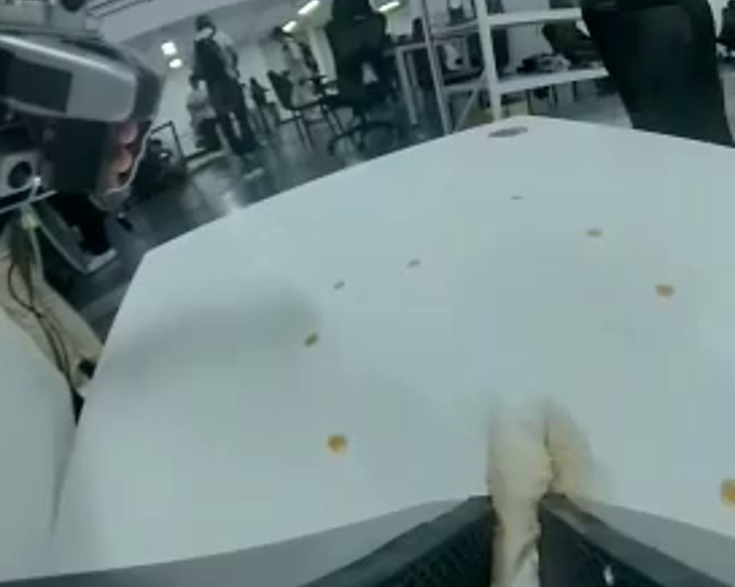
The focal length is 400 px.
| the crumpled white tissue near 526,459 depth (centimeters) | 11 |
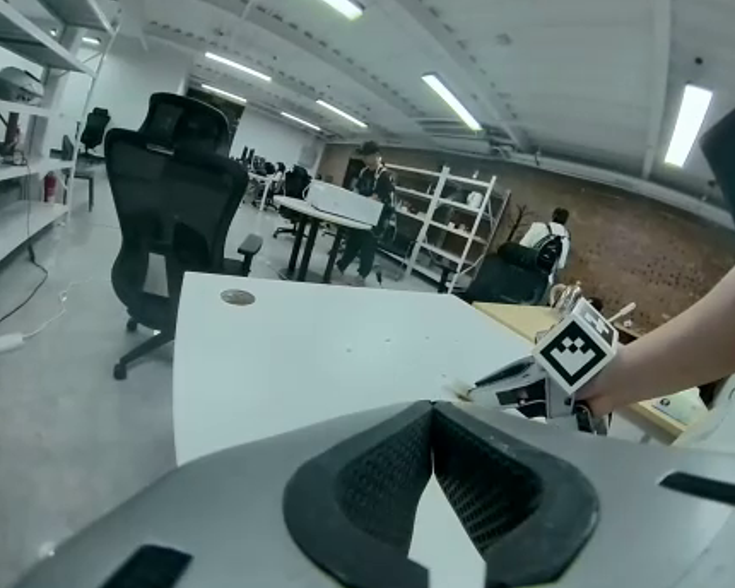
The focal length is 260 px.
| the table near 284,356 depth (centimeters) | 34 |
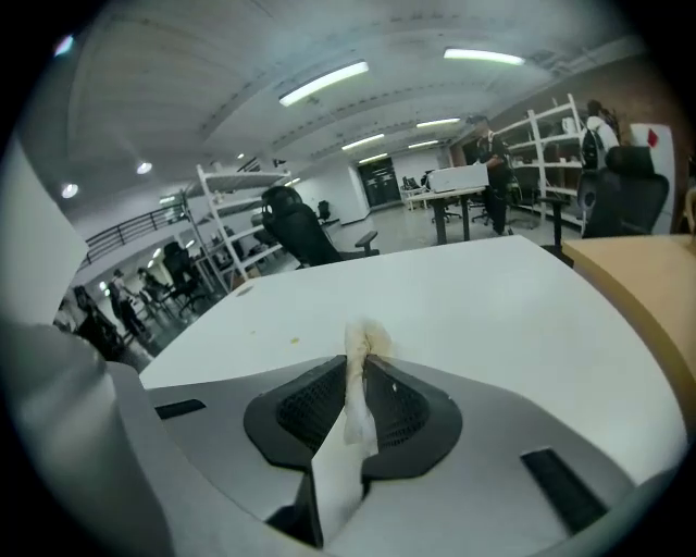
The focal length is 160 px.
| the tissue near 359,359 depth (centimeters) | 11 |
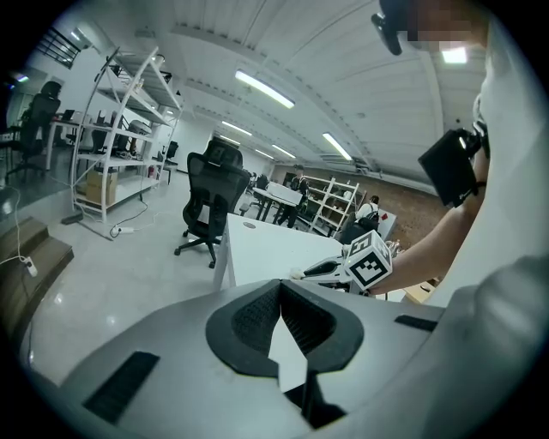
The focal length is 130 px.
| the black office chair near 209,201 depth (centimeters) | 98 |
